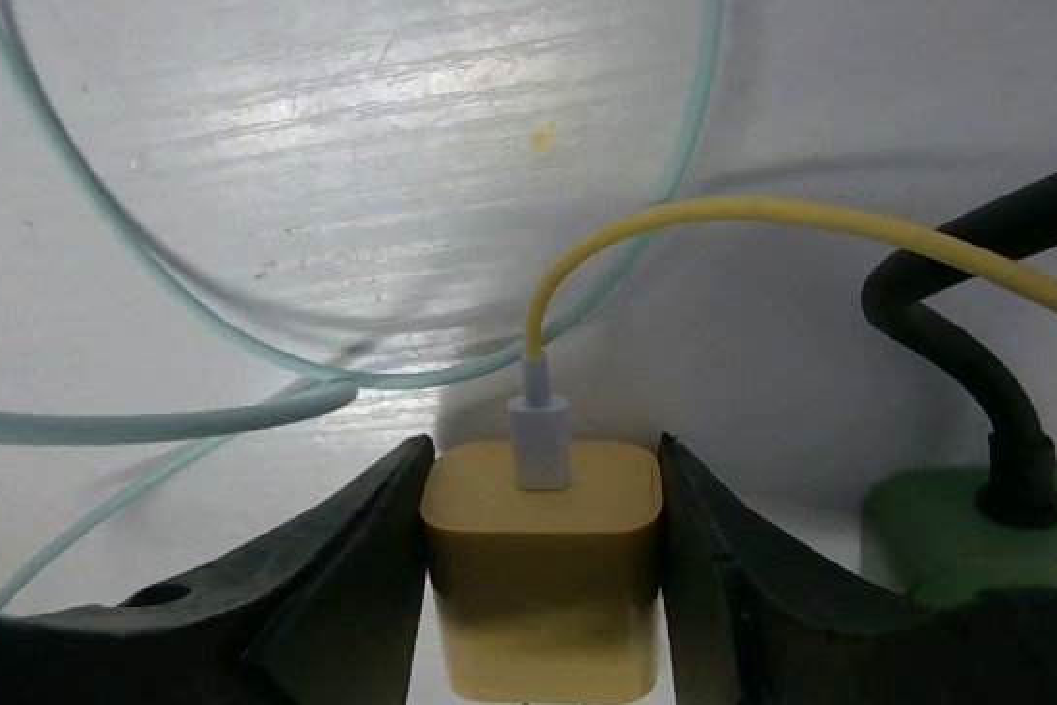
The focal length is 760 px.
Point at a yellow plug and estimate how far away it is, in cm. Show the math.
Position in the image: (545, 574)
Edges: (432, 573), (657, 573)
Span in the image = 657 - 432 = 225 px
Real span ≈ 3.8 cm
Depth = focal length * real span / span in the image = 760 * 3.8 / 225 = 12.8 cm
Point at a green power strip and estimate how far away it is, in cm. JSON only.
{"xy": [930, 546], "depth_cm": 12.4}
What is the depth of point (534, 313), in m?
0.134
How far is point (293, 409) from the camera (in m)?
0.156
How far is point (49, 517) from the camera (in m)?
0.176
